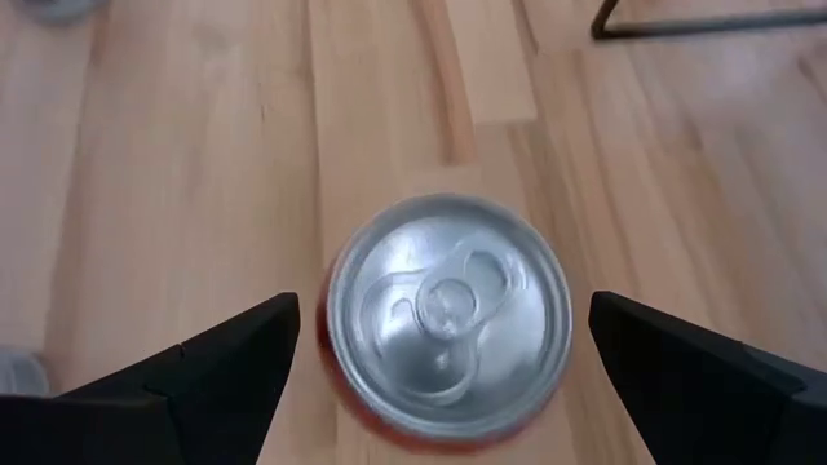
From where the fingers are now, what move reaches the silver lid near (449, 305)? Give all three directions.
left by 0.002 meters, up by 0.009 meters, back by 0.015 meters
